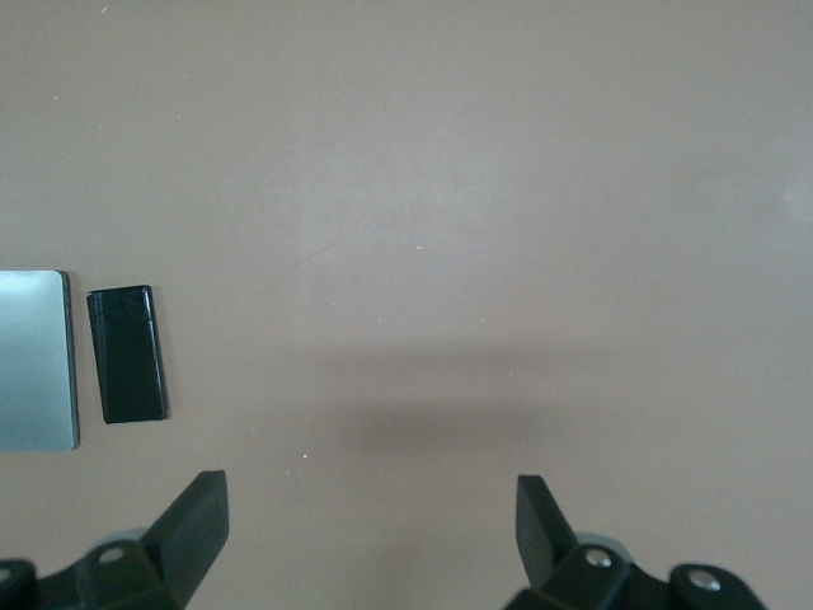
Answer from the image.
**will need to grip the phone at column 122, row 311, how wide is it
Measure in m. Return JSON.**
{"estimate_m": 0.077}

**Can you estimate how long the phone at column 122, row 311 is? Measure in m. Return JSON.**
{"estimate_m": 0.155}

